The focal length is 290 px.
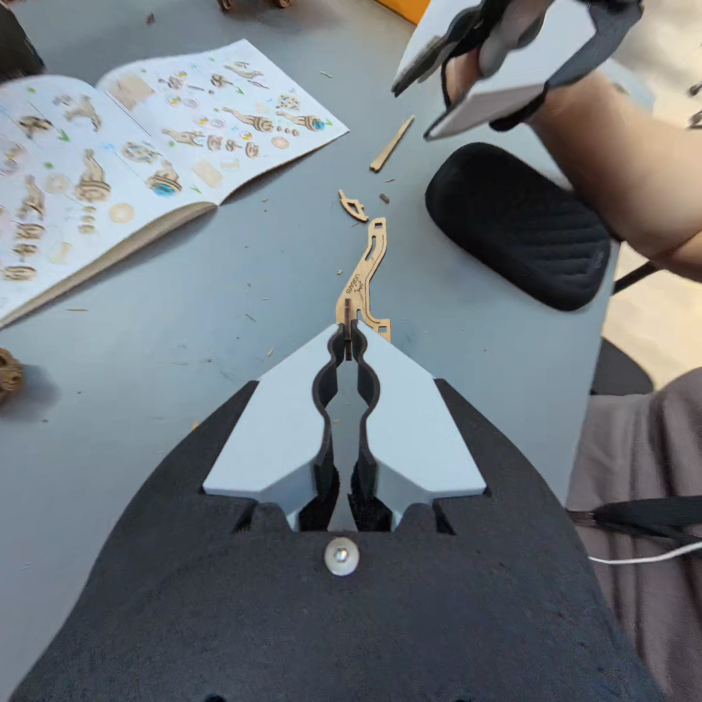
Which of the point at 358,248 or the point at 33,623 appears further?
the point at 358,248

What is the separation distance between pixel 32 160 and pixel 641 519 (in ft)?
1.517

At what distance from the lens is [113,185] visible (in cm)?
19.3

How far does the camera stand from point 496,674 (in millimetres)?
39

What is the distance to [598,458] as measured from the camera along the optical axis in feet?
0.796

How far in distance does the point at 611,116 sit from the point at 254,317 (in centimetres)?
33.6

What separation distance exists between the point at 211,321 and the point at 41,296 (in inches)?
3.67

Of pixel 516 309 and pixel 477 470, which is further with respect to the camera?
pixel 516 309

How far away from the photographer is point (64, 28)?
0.811 feet

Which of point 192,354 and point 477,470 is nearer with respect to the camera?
point 477,470

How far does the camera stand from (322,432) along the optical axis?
3.06 inches

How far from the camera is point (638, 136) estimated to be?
0.833ft

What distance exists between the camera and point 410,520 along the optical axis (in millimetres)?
58

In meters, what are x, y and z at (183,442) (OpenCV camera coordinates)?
(-0.043, 0.023, 0.075)

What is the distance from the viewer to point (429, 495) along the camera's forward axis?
6.3cm

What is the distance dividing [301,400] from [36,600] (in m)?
0.169

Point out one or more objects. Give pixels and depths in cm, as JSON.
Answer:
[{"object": "grey table", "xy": [190, 361], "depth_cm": 18.3}, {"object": "open instruction booklet", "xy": [152, 133], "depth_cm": 22.8}, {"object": "wooden stick", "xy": [391, 144], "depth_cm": 28.1}]

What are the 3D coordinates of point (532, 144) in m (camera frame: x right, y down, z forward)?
(0.206, -0.235, 0.335)
